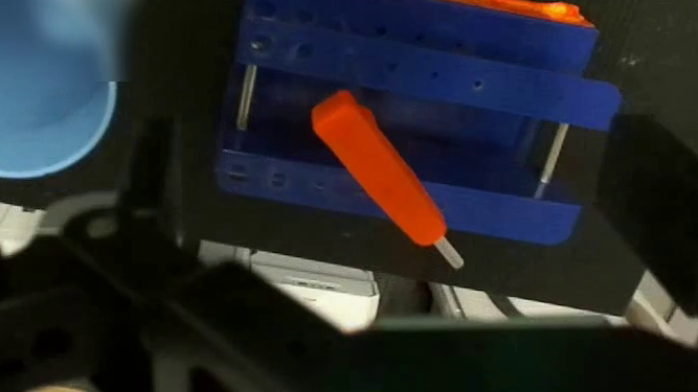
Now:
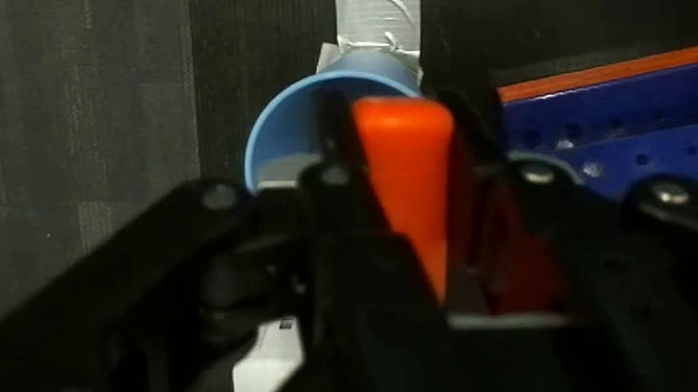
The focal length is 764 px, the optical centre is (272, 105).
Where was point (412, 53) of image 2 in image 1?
out of view
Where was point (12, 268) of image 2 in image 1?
out of view
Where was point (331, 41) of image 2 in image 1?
out of view
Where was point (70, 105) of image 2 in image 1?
out of view
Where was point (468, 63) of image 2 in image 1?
out of view
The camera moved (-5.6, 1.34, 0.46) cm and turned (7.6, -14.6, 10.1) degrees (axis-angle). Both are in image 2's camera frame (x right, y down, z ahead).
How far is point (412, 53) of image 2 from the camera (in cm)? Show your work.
Match in image 1: out of view, so can't triangulate
Estimated depth ≈ 43.2 cm
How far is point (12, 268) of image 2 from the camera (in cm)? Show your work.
Match in image 1: out of view, so can't triangulate
Estimated depth ≈ 165.9 cm
